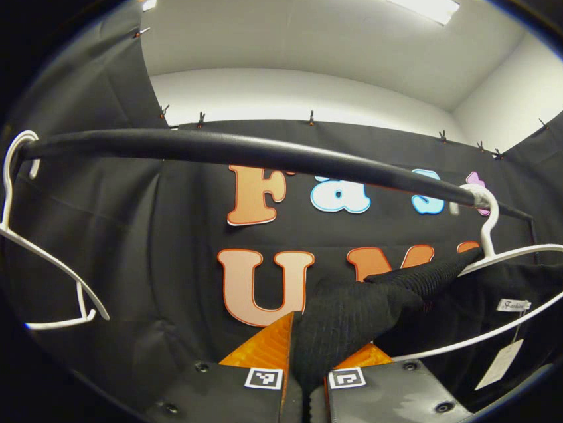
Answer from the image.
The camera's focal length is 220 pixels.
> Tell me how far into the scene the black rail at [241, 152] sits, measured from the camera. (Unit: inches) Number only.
4.3
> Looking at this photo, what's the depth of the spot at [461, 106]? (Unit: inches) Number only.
59.8
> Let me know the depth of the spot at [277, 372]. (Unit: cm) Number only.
6.4
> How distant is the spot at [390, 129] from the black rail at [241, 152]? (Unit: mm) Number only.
1195
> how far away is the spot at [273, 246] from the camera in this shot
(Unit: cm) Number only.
76.3
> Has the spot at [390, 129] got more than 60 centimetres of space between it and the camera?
yes
